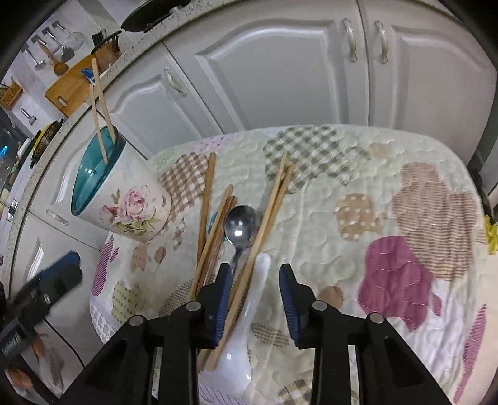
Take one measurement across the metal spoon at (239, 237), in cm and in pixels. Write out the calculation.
Physical size ≈ 2.9 cm
Edge pixels: (224, 232), (252, 243)
Size in pixels = √((252 − 224)² + (243 − 232)²) = 30 px
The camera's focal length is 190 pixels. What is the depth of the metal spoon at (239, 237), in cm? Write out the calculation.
Distance from the camera = focal length × physical size / size in pixels = 190 × 2.9 / 30 = 18.4 cm
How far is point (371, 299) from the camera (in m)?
0.123
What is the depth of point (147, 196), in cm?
21.3
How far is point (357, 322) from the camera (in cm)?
6.7
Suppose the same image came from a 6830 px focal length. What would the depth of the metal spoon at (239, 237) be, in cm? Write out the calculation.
Distance from the camera = focal length × physical size / size in pixels = 6830 × 2.9 / 30 = 660.2 cm
